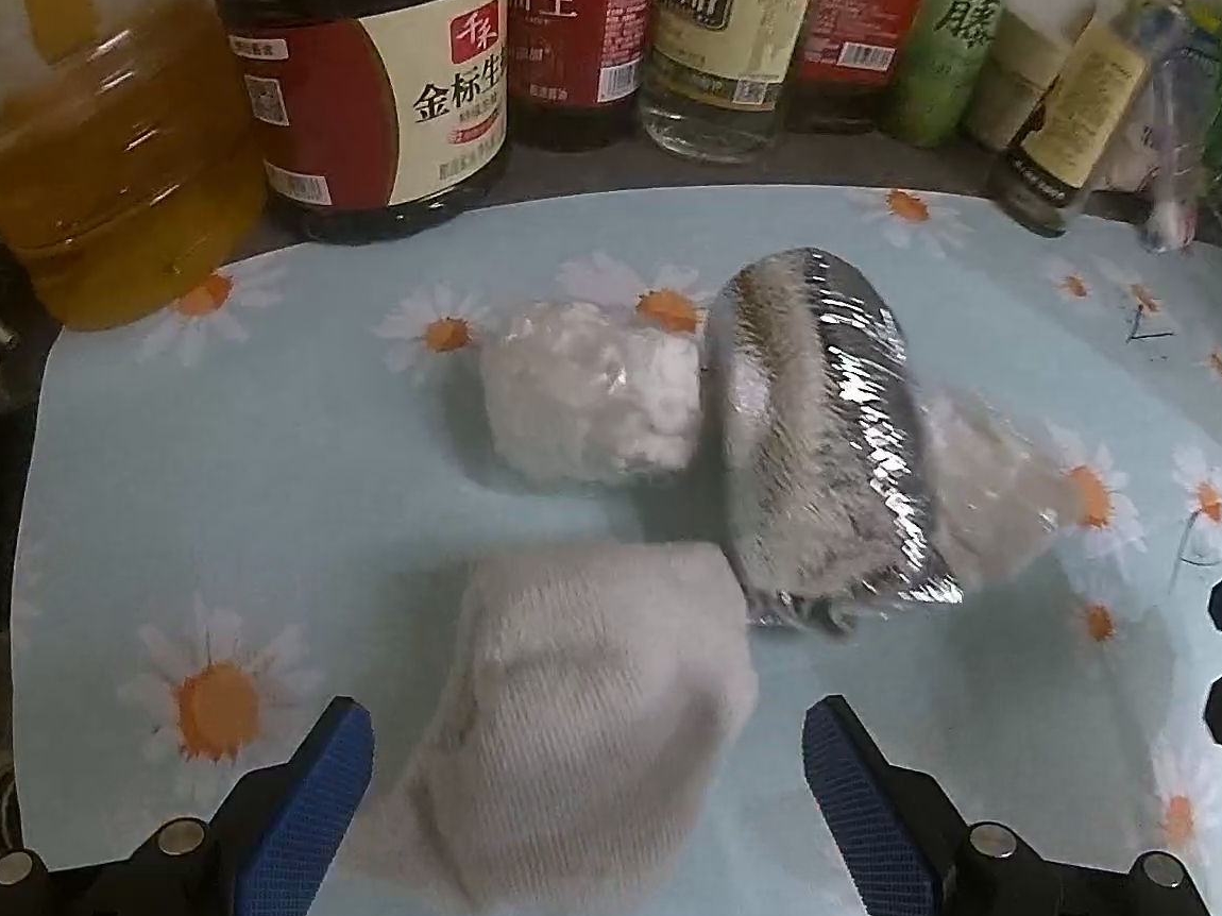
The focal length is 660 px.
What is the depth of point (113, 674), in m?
0.152
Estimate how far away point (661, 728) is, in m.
0.121
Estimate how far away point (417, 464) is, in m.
0.185
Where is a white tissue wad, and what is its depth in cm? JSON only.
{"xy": [593, 730], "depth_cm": 11.5}
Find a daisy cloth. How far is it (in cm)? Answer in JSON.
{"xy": [189, 486], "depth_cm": 17.7}
